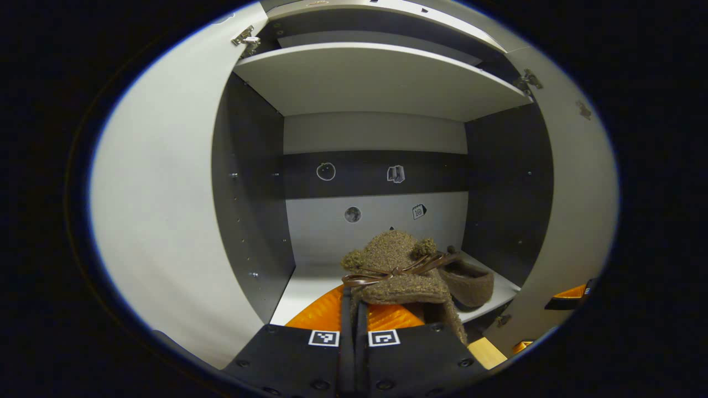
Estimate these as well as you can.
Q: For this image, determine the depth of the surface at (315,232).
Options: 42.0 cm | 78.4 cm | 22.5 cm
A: 42.0 cm
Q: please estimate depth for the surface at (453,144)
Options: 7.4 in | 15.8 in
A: 15.8 in
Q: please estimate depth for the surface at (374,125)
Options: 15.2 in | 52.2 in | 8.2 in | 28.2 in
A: 15.2 in
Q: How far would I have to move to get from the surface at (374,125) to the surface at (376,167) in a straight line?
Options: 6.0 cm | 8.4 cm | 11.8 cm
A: 11.8 cm
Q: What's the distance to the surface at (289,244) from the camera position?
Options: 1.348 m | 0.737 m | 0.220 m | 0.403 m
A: 0.403 m
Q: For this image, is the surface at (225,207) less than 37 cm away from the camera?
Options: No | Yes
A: Yes
